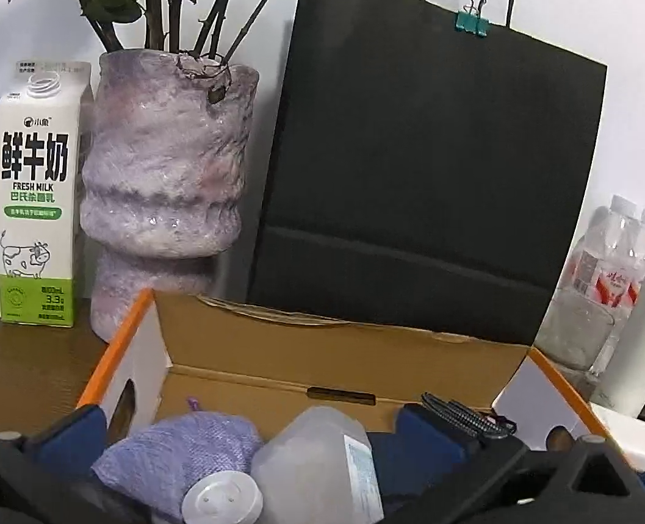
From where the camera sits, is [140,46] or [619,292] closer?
[140,46]

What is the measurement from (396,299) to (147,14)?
28.2cm

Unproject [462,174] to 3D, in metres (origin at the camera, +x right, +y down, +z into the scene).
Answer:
(0.110, -0.069, 0.340)

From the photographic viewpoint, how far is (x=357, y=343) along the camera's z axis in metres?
0.35

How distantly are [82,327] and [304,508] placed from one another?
289 mm

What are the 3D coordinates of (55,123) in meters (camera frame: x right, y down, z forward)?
(-0.204, -0.114, 0.302)

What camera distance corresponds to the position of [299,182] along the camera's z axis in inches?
12.86

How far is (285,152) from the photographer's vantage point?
1.046ft

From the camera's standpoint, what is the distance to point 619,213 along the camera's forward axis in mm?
450

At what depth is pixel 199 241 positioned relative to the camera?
32.4cm

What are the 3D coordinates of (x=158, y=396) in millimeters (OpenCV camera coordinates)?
(-117, 97, 305)

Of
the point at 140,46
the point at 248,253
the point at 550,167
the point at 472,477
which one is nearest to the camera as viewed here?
the point at 472,477

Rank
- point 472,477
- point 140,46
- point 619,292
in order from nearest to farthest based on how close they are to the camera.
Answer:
point 472,477, point 140,46, point 619,292

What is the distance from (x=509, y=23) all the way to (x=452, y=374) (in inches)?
13.00

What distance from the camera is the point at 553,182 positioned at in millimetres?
337

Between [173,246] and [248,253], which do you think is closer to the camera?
[173,246]

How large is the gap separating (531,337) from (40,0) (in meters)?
0.58

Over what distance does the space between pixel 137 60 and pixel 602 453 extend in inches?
12.56

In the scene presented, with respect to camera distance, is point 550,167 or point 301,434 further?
point 550,167

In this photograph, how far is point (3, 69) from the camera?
36.4 centimetres

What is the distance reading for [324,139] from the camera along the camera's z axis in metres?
0.32

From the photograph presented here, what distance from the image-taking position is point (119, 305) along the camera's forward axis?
340 mm

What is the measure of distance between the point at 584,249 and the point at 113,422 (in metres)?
0.51
